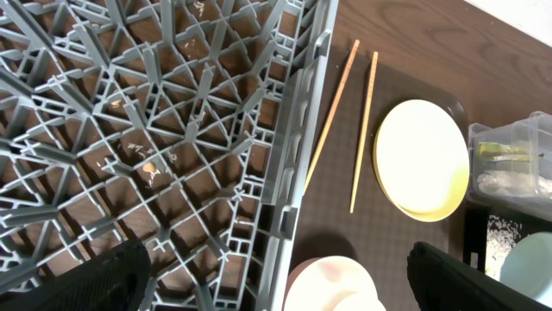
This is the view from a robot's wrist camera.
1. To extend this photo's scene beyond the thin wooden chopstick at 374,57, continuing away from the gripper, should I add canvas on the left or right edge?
right
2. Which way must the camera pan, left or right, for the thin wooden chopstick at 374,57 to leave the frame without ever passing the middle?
left
